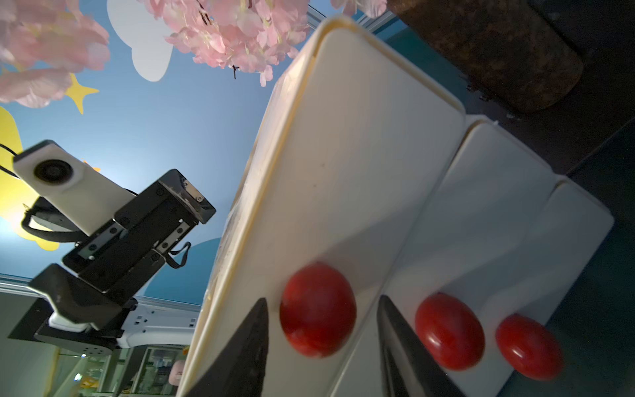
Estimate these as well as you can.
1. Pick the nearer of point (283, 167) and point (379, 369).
point (283, 167)
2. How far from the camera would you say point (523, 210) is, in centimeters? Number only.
11.0
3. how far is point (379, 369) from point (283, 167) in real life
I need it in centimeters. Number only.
11.2
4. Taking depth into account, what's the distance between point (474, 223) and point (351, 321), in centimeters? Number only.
7.3
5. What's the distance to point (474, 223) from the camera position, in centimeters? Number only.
10.5
